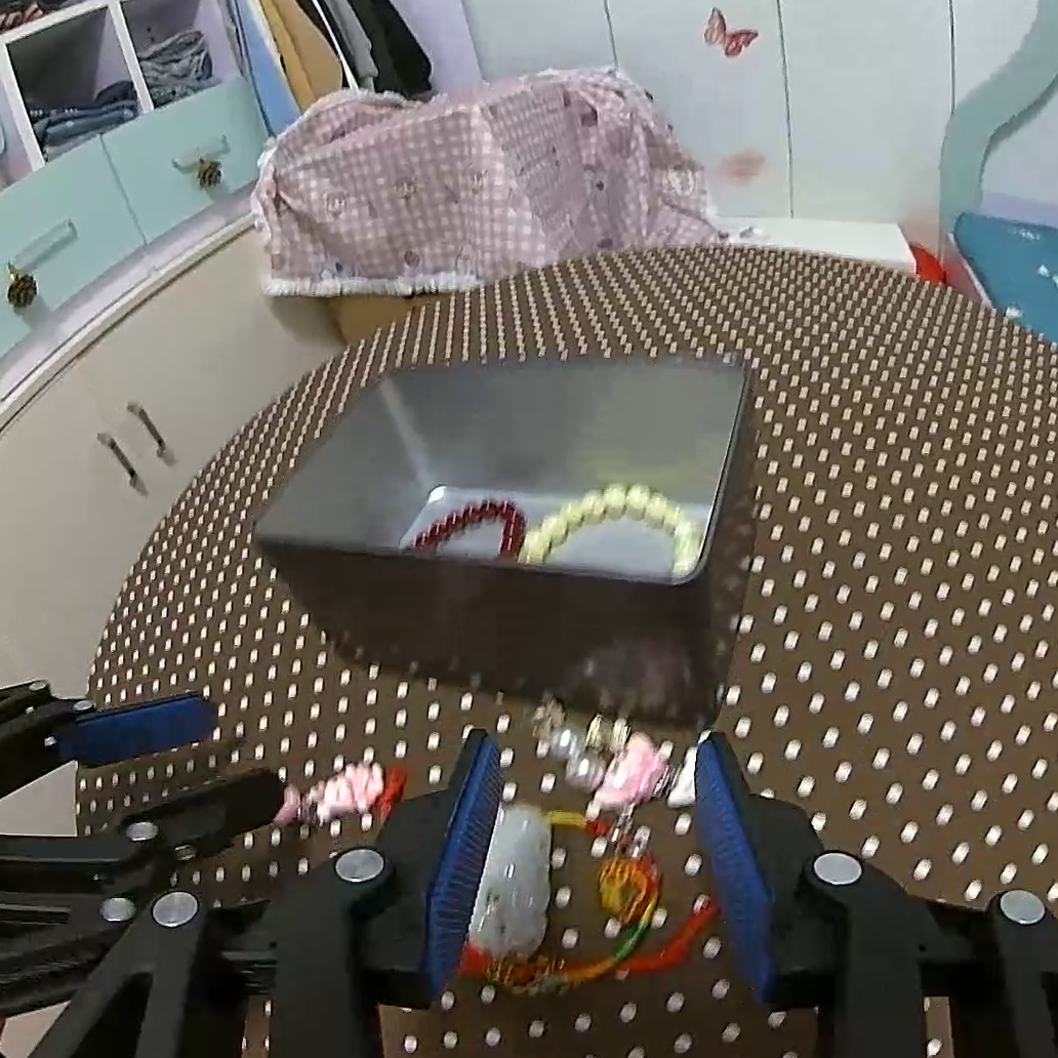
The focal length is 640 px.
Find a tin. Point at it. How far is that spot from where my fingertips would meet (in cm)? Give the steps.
Where the fingertips would meet: pixel (600, 766), depth ≈ 12.9 cm
Tin: pixel (514, 632), depth ≈ 16.9 cm
Forward = object depth - fingertip depth = 16.9 - 12.9 = 4.0 cm
Right of the fingertips ≈ -2.3 cm
Down from the fingertips ≈ -2.6 cm
Distance = √(forward² + right² + down²) = √(4.0² + (-2.3)² + (-2.6)²) = 5.3 cm
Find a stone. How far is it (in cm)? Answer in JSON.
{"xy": [514, 881], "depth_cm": 15.5}
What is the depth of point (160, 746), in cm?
17.8
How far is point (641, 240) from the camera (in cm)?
119.0
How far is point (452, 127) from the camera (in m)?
0.739
